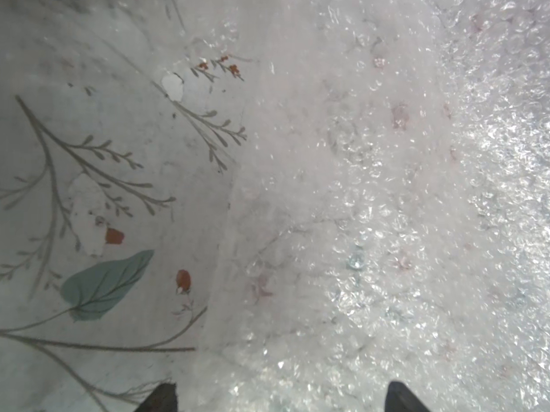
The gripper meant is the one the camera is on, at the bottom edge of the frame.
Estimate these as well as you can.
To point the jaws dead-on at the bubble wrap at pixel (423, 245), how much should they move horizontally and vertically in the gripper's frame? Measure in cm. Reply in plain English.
7.4 centimeters to the right and 0.4 centimeters up to line up with the bubble wrap at pixel (423, 245).
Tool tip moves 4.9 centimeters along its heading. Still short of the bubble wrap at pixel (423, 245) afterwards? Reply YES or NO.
YES
